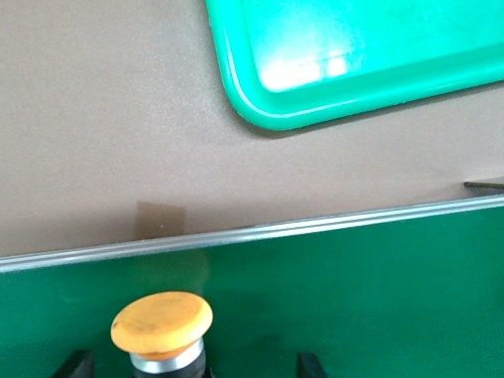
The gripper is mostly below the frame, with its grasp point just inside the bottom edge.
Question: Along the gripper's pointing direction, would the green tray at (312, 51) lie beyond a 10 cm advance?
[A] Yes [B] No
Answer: B

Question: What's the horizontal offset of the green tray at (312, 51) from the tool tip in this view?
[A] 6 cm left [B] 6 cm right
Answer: B

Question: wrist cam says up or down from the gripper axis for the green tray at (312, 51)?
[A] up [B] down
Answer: A

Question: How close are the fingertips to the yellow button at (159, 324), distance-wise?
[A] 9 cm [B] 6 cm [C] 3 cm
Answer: C

